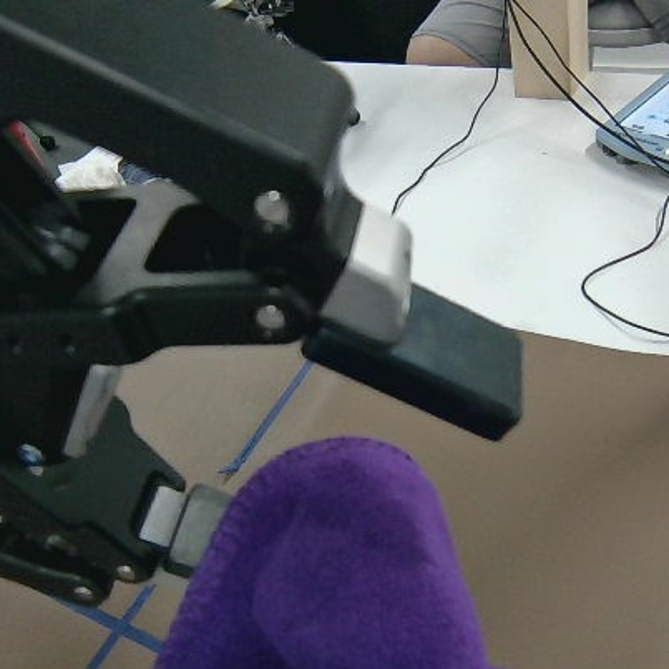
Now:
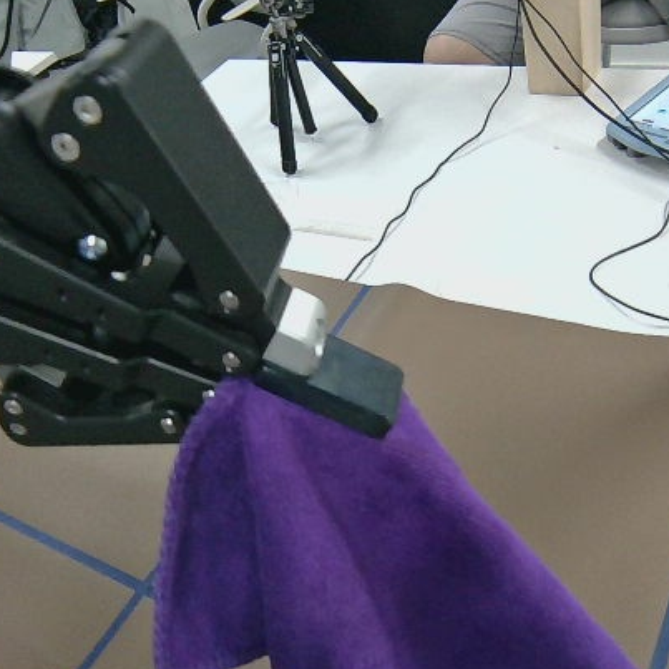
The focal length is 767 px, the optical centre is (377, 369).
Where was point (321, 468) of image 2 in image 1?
moved
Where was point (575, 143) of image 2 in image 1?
[563, 149]
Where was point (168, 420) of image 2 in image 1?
moved
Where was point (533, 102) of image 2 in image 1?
[520, 105]
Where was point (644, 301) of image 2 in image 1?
[638, 314]
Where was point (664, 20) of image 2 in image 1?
[651, 23]
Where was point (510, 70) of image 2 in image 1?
[496, 72]
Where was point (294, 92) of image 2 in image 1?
hidden
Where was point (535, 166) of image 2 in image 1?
[523, 172]
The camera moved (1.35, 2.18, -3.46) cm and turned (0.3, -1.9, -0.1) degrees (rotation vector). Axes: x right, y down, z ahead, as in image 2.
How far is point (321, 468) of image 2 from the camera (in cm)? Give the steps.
Same point in image 1: it moved, so can't triangulate
Depth ~ 21.8 cm
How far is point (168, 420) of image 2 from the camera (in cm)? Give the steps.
Same point in image 1: it moved, so can't triangulate
Depth ~ 20.5 cm
